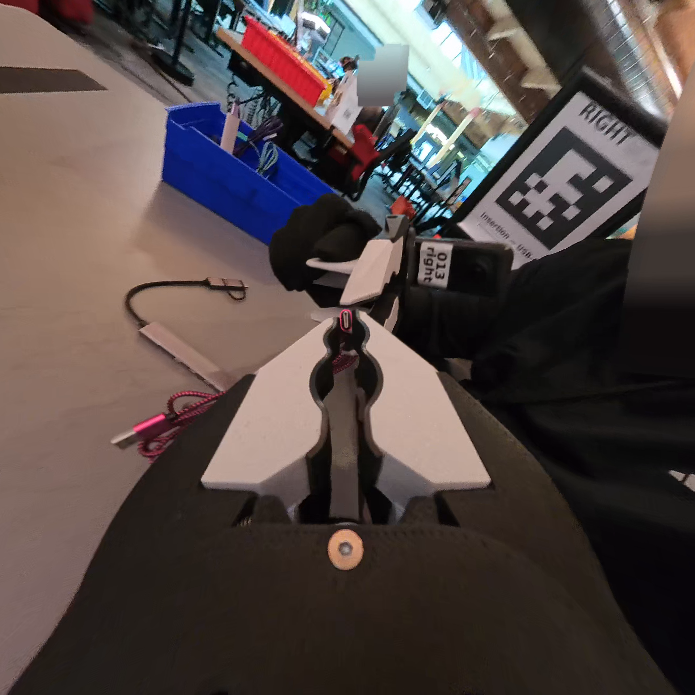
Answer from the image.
(1) Which of the blue bin at (225, 176) and the hub at (180, 351) is at the greater distance from the camera?
Solution: the blue bin
(2) Which of point (125, 356) and point (352, 177) is at the greater distance from the camera?
Solution: point (352, 177)
(3) Which of point (286, 152) and point (62, 581) is at the greater distance from the camera?
Solution: point (286, 152)
(4) Which of point (209, 60) and point (556, 102) is at the greater distance from the camera?
Solution: point (209, 60)
(5) Can you estimate how far the blue bin at (225, 176) is from point (377, 357) (cm)?
Solution: approx. 49 centimetres
(6) What's the spatial distance between point (62, 581) and the hub at (180, 351) (cm)?
Solution: approx. 19 centimetres
(7) For this image, determine the depth of point (377, 357). I need it in cm.
Solution: approx. 10 centimetres
